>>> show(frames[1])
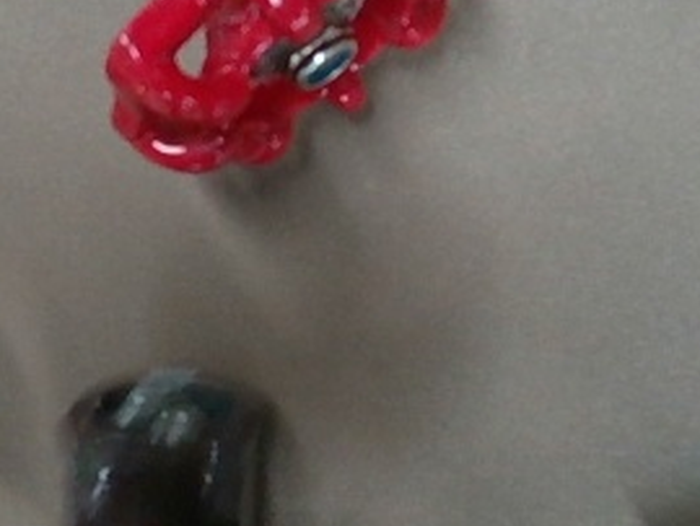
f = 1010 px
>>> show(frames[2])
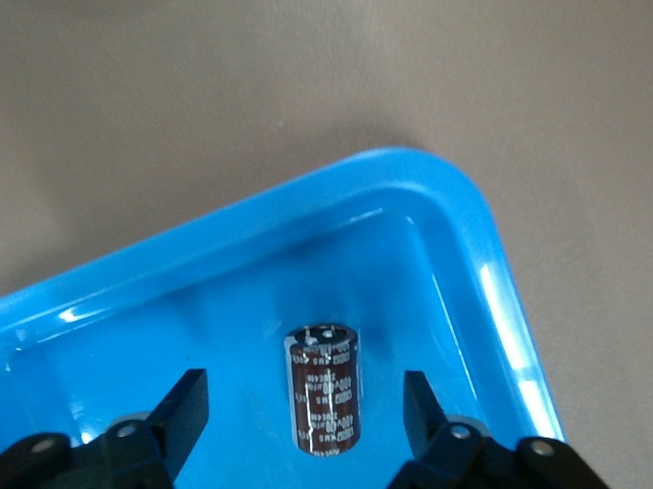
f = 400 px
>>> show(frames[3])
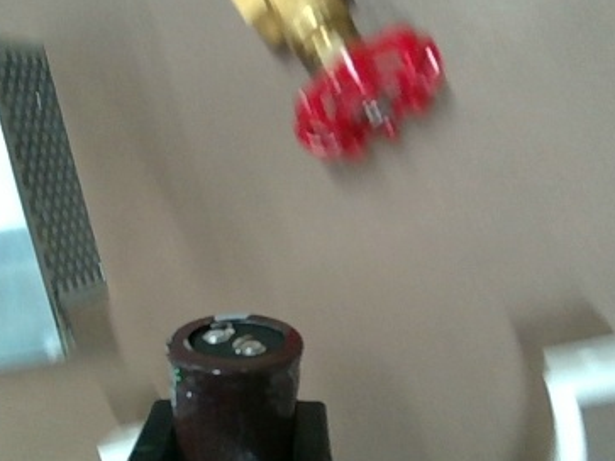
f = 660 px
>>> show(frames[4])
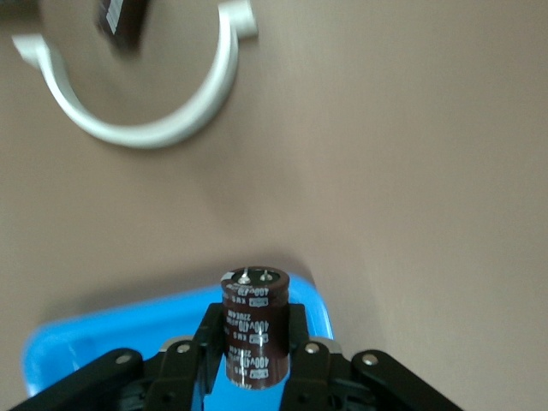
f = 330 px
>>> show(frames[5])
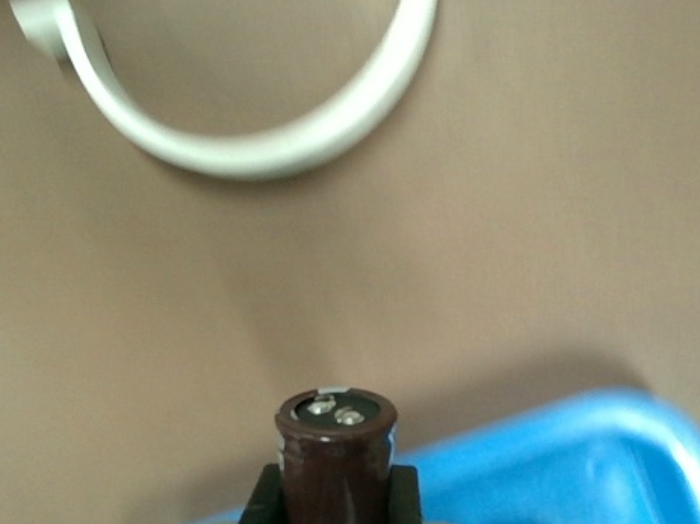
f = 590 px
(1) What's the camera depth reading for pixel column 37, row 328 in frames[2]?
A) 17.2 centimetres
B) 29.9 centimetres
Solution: A
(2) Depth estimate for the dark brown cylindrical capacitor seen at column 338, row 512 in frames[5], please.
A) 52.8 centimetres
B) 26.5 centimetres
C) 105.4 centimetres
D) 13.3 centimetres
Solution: D
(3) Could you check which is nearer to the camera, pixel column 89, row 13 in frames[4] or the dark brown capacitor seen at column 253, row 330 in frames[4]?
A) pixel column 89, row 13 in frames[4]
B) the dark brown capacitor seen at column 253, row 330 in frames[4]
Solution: B
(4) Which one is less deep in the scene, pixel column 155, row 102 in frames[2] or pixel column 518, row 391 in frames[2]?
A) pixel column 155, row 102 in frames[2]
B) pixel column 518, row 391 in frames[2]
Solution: B
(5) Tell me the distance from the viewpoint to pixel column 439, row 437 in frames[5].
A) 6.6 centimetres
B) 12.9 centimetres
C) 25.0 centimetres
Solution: C
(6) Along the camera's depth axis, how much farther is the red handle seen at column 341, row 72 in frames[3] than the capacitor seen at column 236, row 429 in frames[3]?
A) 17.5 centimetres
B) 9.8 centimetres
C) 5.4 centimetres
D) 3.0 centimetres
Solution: C
